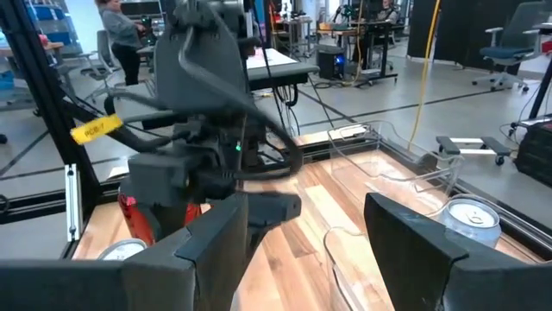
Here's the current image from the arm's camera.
If the wrist turned the camera away from the round aluminium lid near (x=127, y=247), would it be turning left or right?
right
Which way, right or left, should a helper shove the round aluminium lid, as seen by the camera, so the gap between it and the gripper shrinks?
right
